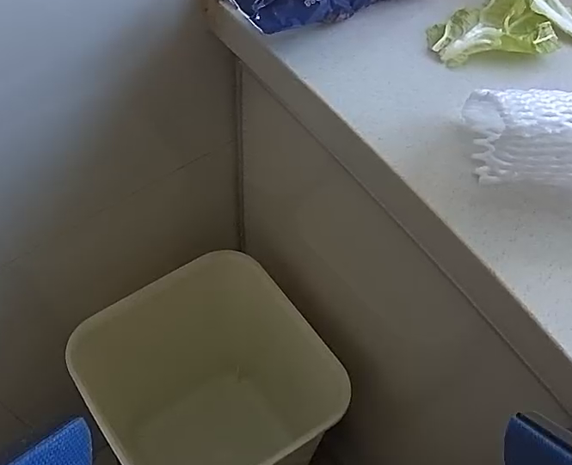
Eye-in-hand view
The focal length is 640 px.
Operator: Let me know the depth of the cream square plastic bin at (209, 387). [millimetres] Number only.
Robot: 735
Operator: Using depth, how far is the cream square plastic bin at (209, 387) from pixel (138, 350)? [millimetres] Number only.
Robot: 136
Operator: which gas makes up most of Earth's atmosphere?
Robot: Nitrogen
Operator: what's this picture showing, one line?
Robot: A gripper's view down at an open bin beside a counter with some food scraps and packaging on it.
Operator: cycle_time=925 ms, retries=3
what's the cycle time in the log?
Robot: The cycle time is 925 ms.
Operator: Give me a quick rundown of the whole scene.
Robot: An open cream bin sits on the floor in a corner, between a wall and a light counter. On the counter are a piece of leafy green vegetable, a white foam mesh sleeve and part of a dark blue crinkled package. Blue gripper tips show at the bottom corners.
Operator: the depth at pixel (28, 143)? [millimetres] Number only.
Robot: 418
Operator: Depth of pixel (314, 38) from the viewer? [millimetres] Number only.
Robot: 385
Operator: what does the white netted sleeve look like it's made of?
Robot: Soft plastic foam
